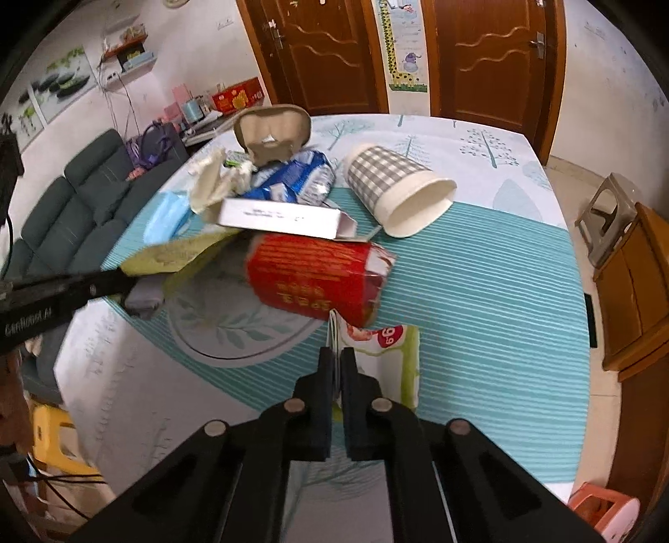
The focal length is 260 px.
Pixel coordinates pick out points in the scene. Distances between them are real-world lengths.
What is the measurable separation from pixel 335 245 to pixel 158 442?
219 millimetres

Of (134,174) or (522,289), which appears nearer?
(522,289)

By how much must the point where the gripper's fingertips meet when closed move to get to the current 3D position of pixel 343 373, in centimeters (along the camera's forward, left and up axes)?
(-2.5, -0.2, 0.0)

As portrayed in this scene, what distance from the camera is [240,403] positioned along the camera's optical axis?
0.523 ft

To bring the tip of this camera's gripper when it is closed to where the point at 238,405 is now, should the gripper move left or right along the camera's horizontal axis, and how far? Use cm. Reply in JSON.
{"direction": "left", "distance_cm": 7.0}

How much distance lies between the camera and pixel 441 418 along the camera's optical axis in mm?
131

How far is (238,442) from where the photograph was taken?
0.065 meters

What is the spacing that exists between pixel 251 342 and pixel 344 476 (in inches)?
4.61

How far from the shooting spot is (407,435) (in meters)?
0.063

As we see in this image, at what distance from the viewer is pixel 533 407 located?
116 mm

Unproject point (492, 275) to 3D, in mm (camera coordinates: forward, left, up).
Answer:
(174, -123, 10)

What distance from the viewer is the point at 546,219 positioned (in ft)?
0.628

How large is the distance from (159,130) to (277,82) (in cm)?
97.5

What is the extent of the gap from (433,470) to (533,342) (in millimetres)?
147

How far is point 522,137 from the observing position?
288 millimetres

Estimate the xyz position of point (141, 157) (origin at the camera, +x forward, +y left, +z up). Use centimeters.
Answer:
(133.1, 146.3, 98.3)

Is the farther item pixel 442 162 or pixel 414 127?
pixel 414 127

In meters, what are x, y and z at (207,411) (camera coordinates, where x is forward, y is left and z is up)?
(0.159, 0.096, -0.094)

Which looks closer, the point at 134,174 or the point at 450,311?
the point at 450,311

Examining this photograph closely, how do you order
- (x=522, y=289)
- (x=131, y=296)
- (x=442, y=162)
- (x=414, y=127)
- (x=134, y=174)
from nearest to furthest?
(x=131, y=296) < (x=522, y=289) < (x=442, y=162) < (x=414, y=127) < (x=134, y=174)

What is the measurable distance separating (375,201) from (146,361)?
0.846 ft

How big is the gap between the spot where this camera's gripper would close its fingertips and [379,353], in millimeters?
27

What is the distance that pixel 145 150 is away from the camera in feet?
4.241

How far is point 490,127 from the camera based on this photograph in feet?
1.020

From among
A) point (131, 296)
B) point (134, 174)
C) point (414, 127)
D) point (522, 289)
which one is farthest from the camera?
point (134, 174)

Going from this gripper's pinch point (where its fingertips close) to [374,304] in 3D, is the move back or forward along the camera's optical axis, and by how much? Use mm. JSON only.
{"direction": "forward", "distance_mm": 26}

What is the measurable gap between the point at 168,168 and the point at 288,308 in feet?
5.956
